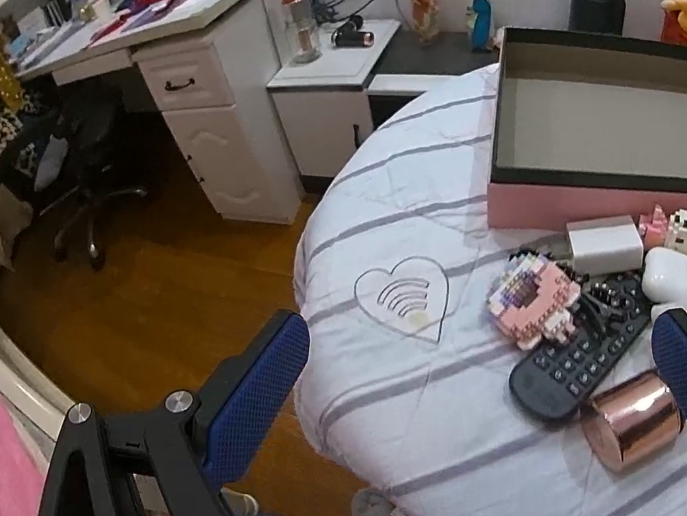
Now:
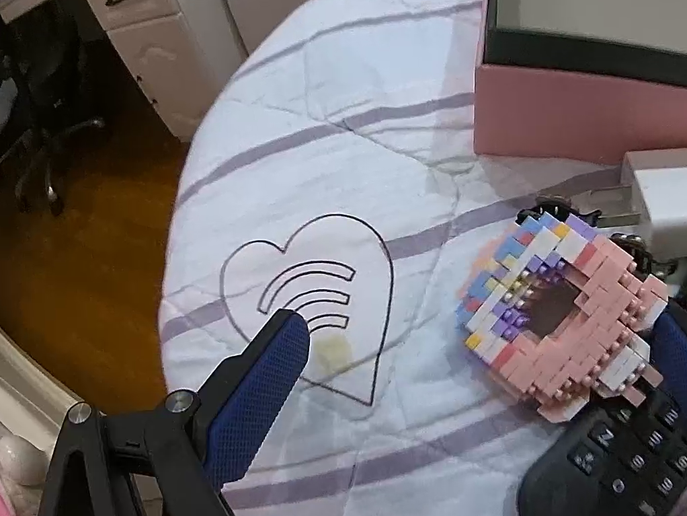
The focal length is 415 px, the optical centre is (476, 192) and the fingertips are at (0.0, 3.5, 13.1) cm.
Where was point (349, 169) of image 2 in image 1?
[421, 235]
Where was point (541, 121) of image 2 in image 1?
[521, 209]
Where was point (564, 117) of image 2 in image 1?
[533, 206]
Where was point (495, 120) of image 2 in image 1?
[497, 210]
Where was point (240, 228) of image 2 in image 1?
[362, 263]
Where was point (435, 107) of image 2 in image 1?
[466, 202]
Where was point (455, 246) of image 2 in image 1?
[478, 271]
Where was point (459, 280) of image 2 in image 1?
[480, 286]
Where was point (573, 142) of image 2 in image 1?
[540, 219]
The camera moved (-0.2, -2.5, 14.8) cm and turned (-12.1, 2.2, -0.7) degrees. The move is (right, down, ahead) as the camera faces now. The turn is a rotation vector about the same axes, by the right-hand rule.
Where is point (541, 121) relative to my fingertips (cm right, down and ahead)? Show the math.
Same point in image 1: (521, 209)
Lens distortion: small
Corrected for the turn = (521, 209) rotated by (12.1, -2.2, 0.7) degrees = (506, 121)
Disparity in x = 506 - 541 = -35 px
Pixels from centre = 506 - 476 = 30 px
Depth = (focal length · move right - pixels from centre · move ahead) / disparity = (415 · (-0.2) - 30 · 14.8) / (-35) = (-83 - 444) / (-35) = -527 / (-35) = 15.1 cm
Right of the camera = (x - centre x) · depth / focal length = (541 - 476) · 15.1 / 415 = 2.4 cm
Down from the camera = (y - centre y) · depth / focal length = (121 - 192) · 15.1 / 415 = -2.6 cm
Offset = (right, down, depth) - fingertips = (2.4, -2.6, 15.1) - (0.0, 3.5, 13.1) = (2.4, -6.1, 2.0) cm
Would the fingertips close on that exact spot? no
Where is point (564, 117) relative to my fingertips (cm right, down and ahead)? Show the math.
Same point in image 1: (533, 206)
Lens distortion: small
Corrected for the turn = (533, 206) rotated by (12.1, -2.2, 0.7) degrees = (518, 118)
Disparity in x = 518 - 564 = -46 px
Pixels from centre = 518 - 476 = 42 px
Depth = (focal length · move right - pixels from centre · move ahead) / disparity = (415 · (-0.2) - 42 · 14.8) / (-46) = (-83 - 621.6) / (-46) = -704.6 / (-46) = 15.3 cm
Right of the camera ≈ 3.4 cm
Down from the camera ≈ -2.9 cm
Offset = (right, down, depth) - fingertips = (3.4, -2.9, 15.3) - (0.0, 3.5, 13.1) = (3.4, -6.4, 2.2) cm
Would the fingertips close on that exact spot? no
